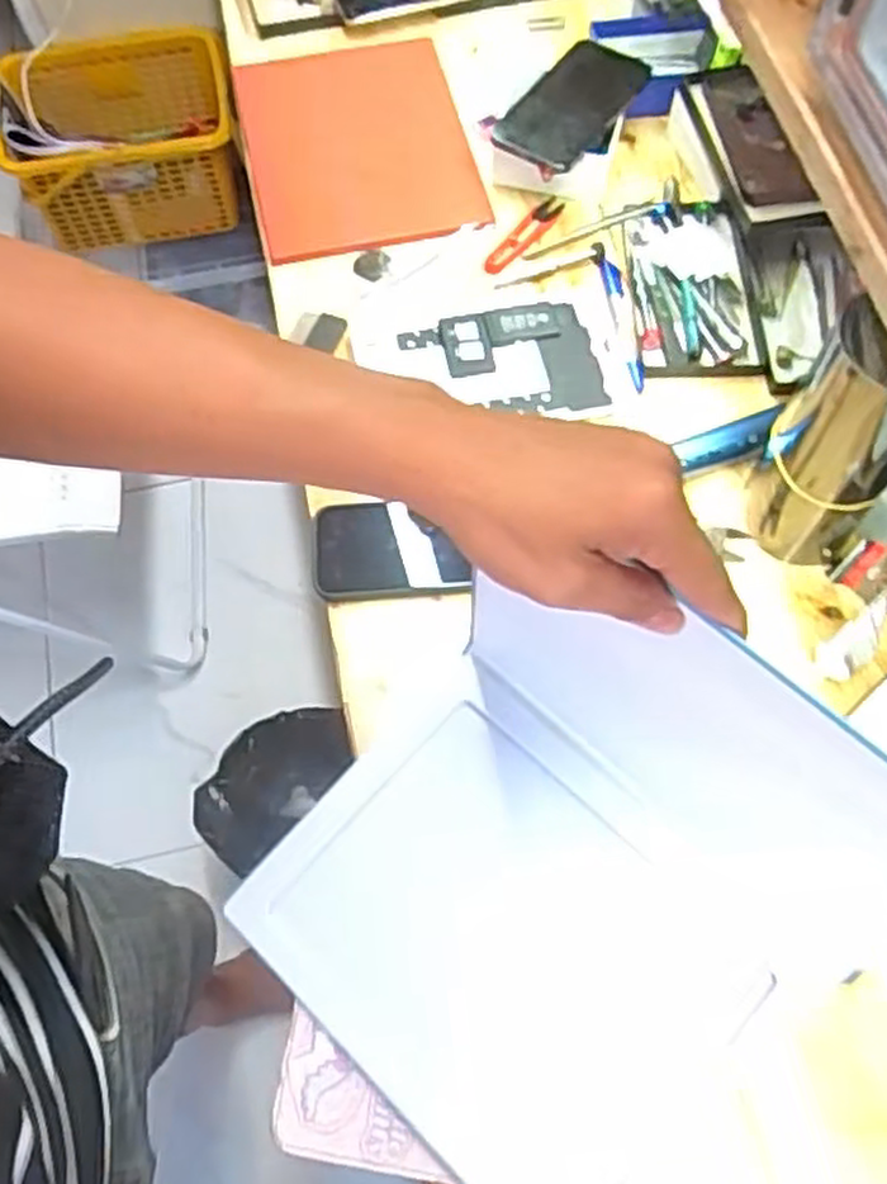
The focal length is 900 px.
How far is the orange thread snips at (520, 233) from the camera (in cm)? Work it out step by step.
Edges: (556, 201), (488, 274)
Physical size across the line of sight ≈ 8.5 cm
Apparent size = √((556 − 488)² + (274 − 201)²) = 100 px
Depth = focal length × physical size / apparent size = 900 × 8.5 / 100 = 76.5 cm
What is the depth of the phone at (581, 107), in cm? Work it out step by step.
Edges: (625, 54), (524, 160)
Physical size across the line of sight ≈ 12.3 cm
Apparent size = √((625 − 524)² + (160 − 54)²) = 146 px
Depth = focal length × physical size / apparent size = 900 × 12.3 / 146 = 75.8 cm
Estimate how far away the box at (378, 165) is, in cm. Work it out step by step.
Edges: (247, 168), (464, 130)
Physical size across the line of sight ≈ 19.9 cm
Apparent size = √((464 − 247)² + (168 − 130)²) = 220 px
Depth = focal length × physical size / apparent size = 900 × 19.9 / 220 = 81.4 cm
